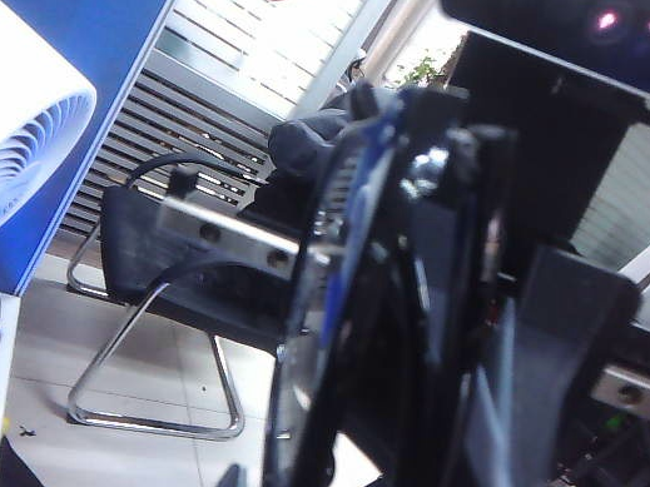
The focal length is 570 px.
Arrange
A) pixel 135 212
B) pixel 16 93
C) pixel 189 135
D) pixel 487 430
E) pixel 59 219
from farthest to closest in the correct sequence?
pixel 189 135 → pixel 135 212 → pixel 59 219 → pixel 16 93 → pixel 487 430

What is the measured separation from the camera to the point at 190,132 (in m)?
1.815

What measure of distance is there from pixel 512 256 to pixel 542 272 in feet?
0.064

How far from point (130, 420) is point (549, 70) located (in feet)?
4.972

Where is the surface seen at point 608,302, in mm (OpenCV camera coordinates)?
(65, 14, 131)

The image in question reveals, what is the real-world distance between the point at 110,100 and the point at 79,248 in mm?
1211

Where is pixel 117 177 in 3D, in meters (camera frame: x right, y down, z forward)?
(-0.662, -0.211, 1.821)

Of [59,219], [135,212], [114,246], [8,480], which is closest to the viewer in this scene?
[59,219]

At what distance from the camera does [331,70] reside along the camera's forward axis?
1.856 metres

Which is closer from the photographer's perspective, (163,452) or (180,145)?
(163,452)

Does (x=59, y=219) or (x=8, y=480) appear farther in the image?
(x=8, y=480)

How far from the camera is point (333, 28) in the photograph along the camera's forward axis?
178.9 centimetres

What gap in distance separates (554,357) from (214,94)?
1.771 meters

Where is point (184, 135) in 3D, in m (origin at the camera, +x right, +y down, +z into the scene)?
(-0.446, -0.343, 1.815)

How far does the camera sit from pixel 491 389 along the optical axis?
0.102 metres

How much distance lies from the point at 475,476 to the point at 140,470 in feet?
4.799

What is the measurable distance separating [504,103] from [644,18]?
0.113ft

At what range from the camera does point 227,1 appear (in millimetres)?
1641

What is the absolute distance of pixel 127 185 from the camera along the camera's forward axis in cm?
160.7

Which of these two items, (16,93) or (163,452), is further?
(163,452)

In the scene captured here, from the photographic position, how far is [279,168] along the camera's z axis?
1529 mm

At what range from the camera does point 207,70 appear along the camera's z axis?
1734 mm

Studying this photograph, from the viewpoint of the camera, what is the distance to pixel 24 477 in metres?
1.040
